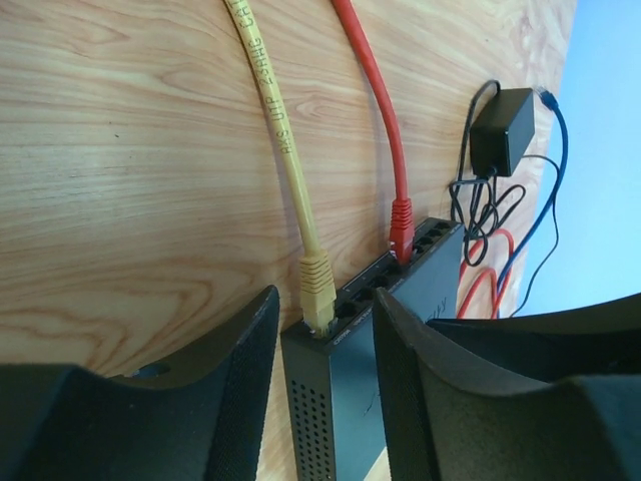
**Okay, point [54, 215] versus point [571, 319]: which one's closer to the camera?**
Point [54, 215] is nearer.

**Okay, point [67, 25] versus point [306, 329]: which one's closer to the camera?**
Point [67, 25] is nearer.

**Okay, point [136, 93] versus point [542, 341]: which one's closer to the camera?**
Point [136, 93] is nearer.

